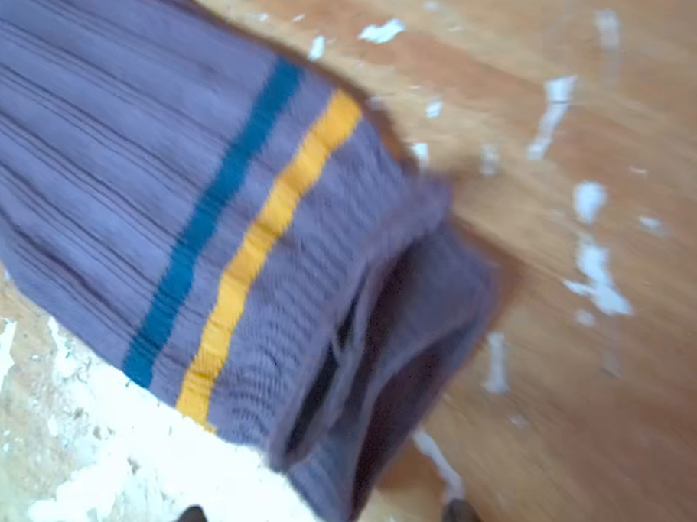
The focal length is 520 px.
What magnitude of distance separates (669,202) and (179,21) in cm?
14.5

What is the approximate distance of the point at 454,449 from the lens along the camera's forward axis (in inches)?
5.48

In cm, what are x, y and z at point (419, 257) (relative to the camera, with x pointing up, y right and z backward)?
(0.1, 1.9, -14.1)

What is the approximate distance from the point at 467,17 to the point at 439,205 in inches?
2.04

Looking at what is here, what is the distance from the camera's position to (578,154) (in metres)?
0.14

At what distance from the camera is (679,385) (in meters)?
0.13

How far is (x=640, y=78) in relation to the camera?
137mm

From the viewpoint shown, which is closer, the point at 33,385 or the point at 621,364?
the point at 621,364

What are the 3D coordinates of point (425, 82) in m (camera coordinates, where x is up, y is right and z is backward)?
(0.048, 0.022, -0.146)

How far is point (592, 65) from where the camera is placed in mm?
139

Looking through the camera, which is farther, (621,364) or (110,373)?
(110,373)

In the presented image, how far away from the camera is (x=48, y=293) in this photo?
15.5 centimetres

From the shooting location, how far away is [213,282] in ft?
0.47

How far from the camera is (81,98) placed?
5.99 inches

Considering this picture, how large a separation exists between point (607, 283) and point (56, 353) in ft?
0.53

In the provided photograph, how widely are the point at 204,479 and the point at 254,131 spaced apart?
0.10 metres

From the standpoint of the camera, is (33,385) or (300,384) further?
(33,385)

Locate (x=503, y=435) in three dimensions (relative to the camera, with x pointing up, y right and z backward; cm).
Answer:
(-4.2, 4.0, -13.7)

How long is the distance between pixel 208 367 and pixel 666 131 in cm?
13.6

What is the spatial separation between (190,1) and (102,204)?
2.64 inches

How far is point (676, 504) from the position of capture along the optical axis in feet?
0.43
